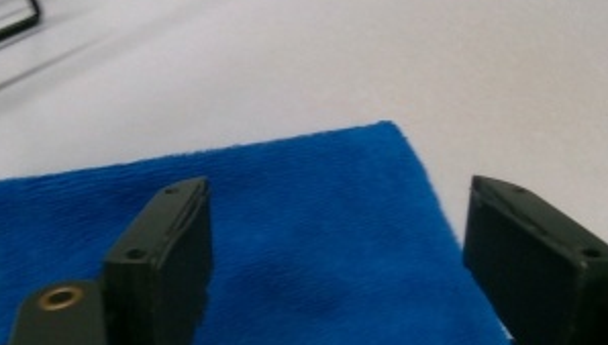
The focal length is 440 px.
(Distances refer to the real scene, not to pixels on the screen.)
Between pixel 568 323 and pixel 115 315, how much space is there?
7.0 centimetres

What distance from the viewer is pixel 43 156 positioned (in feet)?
0.539

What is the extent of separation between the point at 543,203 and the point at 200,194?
6.8 centimetres

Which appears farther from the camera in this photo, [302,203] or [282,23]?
[282,23]

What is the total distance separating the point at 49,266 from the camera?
0.125m

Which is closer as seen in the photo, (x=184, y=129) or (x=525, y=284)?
(x=525, y=284)

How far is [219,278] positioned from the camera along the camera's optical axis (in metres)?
0.131

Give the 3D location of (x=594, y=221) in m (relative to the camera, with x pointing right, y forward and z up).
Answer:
(0.112, 0.173, -0.019)

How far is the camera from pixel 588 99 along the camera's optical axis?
20.9 cm

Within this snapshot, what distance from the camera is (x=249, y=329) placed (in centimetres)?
12.8

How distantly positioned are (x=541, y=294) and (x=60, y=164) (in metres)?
0.161

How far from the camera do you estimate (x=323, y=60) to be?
0.677 feet

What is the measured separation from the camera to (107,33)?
0.202m

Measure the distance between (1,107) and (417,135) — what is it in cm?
17.1

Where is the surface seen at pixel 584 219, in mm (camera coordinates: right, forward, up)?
(109, 173, -18)

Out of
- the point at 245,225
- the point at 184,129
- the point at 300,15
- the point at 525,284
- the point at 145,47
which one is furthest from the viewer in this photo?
the point at 300,15

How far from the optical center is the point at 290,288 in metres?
0.134

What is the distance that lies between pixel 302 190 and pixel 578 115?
0.454 feet

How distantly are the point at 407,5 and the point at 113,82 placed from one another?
152 mm

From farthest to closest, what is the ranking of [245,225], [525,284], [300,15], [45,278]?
[300,15] > [245,225] > [45,278] > [525,284]

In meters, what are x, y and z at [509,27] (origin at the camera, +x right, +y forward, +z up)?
(0.106, 0.233, 0.075)

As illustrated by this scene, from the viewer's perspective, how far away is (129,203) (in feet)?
0.452

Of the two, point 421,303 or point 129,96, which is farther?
point 129,96
